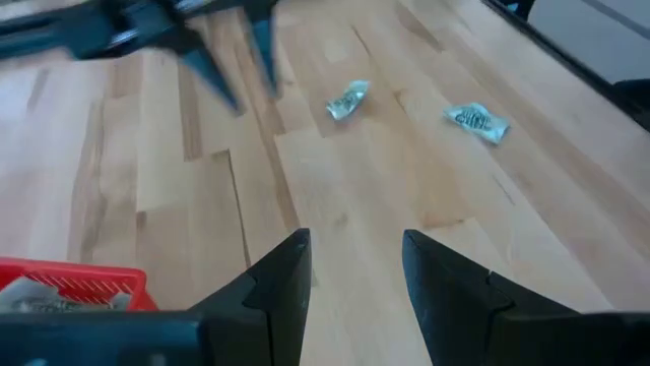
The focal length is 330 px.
Could you tell me how far to the left or right the crinkled packet @ (474, 118) is from the fingers, in cm? Digits only. Count left as positive. -12.6
From the tips of the fingers, how far forward along the approach axis is the red basket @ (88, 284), in cm? Digits only. 7.0
Horizontal and vertical move so the jaws point at the red basket, in cm? Digits only. Use signs: + is left and down. (15.7, 6.9)
fingertips to the crinkled packet @ (474, 118), forward component along the tool axis only, in cm? Digits only. 21.2
